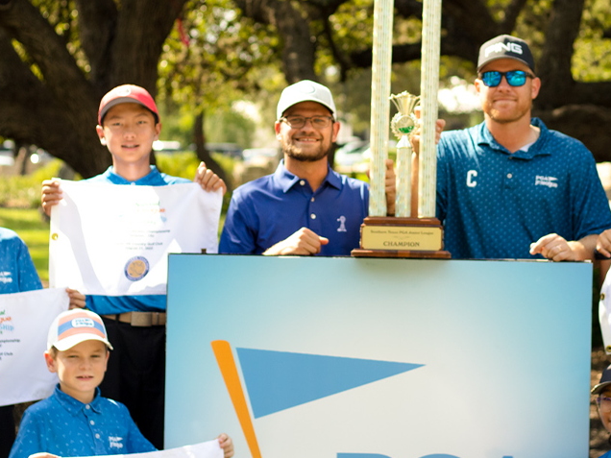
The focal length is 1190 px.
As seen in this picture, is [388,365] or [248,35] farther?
[248,35]

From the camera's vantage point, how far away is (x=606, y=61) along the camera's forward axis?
52.8 ft

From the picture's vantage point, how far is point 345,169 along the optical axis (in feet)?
100

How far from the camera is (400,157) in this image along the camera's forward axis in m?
4.14

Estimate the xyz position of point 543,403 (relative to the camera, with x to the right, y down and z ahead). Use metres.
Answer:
(0.86, 0.63, 4.28)

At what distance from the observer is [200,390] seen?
4424mm

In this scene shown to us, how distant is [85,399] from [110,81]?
286 inches

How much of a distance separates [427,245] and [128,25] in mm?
7551

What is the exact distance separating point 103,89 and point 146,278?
6334 mm

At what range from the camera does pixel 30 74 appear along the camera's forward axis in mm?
11245

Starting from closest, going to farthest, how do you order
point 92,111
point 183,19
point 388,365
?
1. point 388,365
2. point 92,111
3. point 183,19

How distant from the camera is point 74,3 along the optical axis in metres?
12.6

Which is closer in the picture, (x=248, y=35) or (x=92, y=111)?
(x=92, y=111)

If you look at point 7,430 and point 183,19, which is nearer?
point 7,430

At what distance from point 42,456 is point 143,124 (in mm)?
1643

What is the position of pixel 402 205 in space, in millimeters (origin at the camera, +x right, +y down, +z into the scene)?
(345, -82, 4218)

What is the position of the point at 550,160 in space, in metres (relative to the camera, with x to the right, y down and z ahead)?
(1.02, -0.28, 4.86)

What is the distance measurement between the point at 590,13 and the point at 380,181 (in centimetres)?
1202

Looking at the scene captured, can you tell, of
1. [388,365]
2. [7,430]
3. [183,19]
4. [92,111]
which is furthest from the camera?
[183,19]

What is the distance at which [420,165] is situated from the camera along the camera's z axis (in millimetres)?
4212

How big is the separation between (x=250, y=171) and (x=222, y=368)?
29503 millimetres

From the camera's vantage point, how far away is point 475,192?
16.0 feet

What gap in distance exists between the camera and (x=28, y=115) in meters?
11.1
